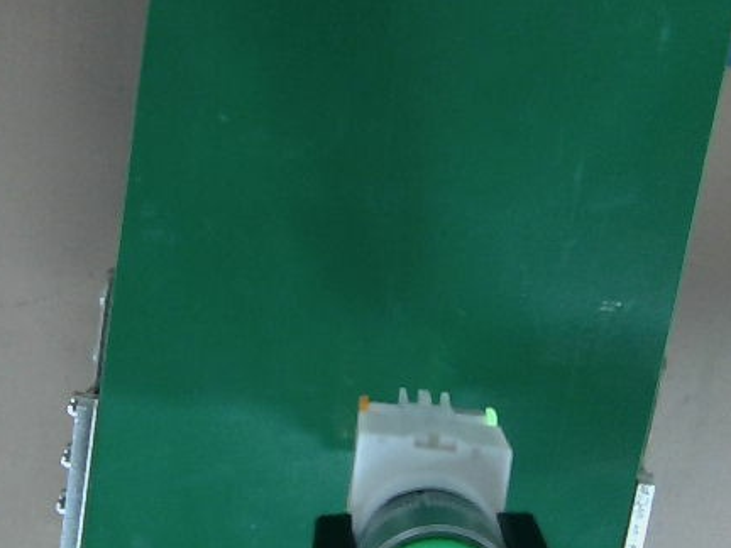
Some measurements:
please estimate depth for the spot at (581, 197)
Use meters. 0.203
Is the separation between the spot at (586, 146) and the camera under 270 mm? Yes
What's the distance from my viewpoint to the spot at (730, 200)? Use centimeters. 28.2
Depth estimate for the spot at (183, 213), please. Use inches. 7.8
